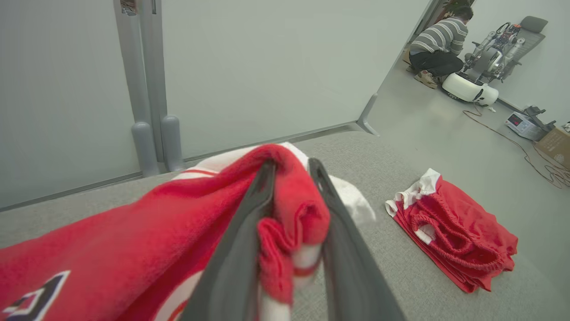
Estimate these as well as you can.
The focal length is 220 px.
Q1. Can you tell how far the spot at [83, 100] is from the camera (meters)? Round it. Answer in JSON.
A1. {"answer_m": 0.38}

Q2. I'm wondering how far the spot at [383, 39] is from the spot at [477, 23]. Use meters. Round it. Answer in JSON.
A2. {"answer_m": 2.69}

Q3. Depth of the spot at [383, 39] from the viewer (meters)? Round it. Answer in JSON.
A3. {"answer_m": 0.78}

